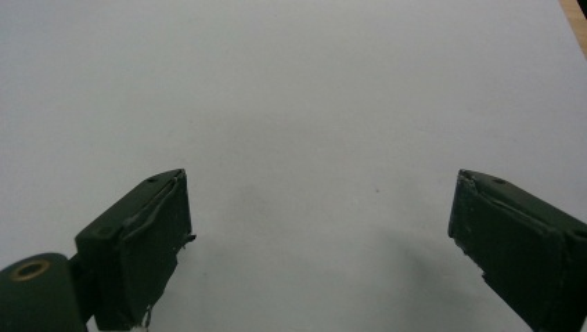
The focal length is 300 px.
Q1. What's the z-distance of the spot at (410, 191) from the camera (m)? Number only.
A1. 0.135

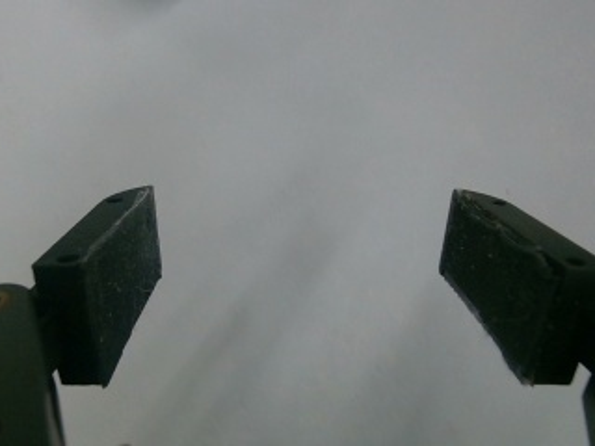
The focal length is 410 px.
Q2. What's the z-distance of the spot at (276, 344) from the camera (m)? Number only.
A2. 0.168

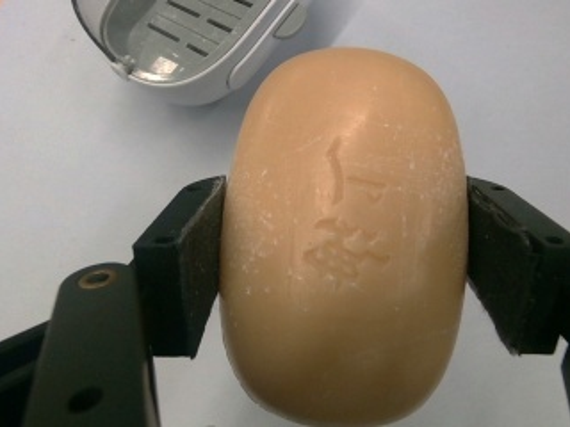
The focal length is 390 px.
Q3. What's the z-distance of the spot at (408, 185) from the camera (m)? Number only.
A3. 0.081

